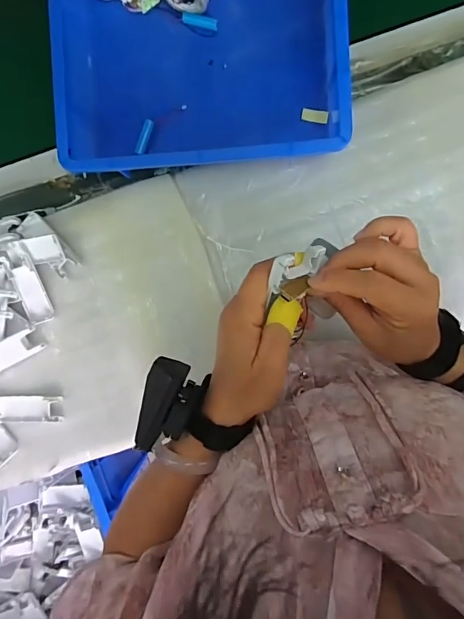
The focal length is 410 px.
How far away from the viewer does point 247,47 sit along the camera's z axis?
55.2 cm

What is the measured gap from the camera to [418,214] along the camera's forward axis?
536mm

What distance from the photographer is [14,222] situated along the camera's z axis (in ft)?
1.965

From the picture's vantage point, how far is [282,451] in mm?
304

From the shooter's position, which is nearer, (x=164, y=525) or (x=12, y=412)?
(x=164, y=525)

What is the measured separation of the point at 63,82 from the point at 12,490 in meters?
0.663

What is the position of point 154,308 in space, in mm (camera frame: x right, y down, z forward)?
(-108, -3, 574)

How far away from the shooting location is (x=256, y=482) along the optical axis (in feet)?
0.943

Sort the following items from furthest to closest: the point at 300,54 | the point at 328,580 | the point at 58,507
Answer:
the point at 58,507 > the point at 300,54 > the point at 328,580

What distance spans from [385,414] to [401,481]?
51 millimetres

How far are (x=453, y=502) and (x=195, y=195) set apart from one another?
460mm

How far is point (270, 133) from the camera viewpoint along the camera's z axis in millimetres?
556

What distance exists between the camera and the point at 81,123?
53.6 centimetres

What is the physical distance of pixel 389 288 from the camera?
27.6 cm

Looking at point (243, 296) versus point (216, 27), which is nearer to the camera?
point (243, 296)

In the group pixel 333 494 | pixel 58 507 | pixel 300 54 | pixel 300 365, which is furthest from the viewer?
pixel 58 507

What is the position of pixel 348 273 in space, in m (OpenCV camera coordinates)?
(0.081, -0.025, 0.283)

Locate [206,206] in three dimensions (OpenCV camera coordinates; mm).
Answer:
(-36, -144, 570)

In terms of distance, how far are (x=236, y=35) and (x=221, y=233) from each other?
269 mm

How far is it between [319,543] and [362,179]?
447 mm

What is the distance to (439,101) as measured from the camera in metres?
0.514

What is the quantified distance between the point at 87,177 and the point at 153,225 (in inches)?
4.87

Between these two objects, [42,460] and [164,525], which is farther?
[42,460]
